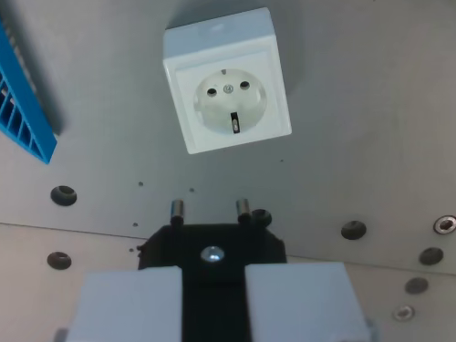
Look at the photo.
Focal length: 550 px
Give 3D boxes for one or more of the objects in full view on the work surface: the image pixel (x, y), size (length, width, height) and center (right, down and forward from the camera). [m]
1. white power socket: [225, 78], [0.061, 0.060, 0.050], [0.000, -0.054, 0.315] m

